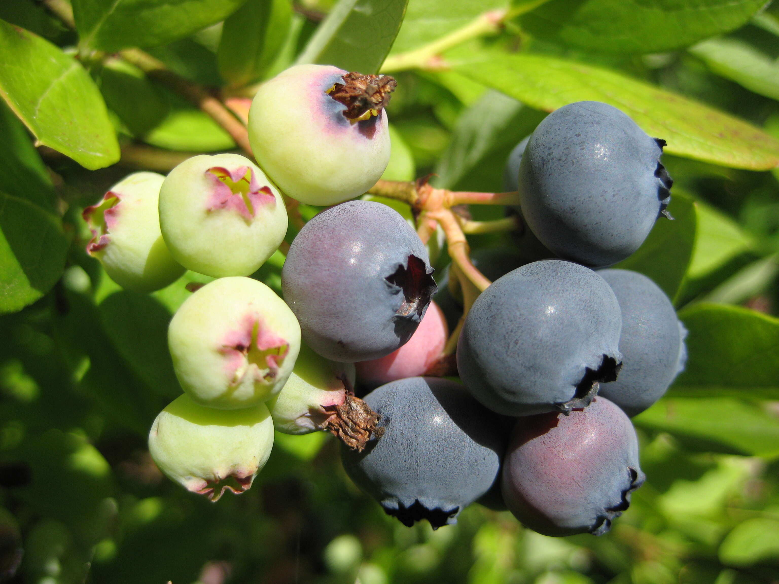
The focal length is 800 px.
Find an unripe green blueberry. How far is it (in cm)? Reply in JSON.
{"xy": [320, 133], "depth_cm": 6.8}
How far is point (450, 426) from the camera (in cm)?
7.3
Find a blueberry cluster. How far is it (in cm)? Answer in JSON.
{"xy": [392, 322], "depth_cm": 6.6}
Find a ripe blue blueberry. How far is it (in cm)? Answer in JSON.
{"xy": [592, 184], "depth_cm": 6.9}
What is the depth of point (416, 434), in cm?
7.2
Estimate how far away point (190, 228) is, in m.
0.065
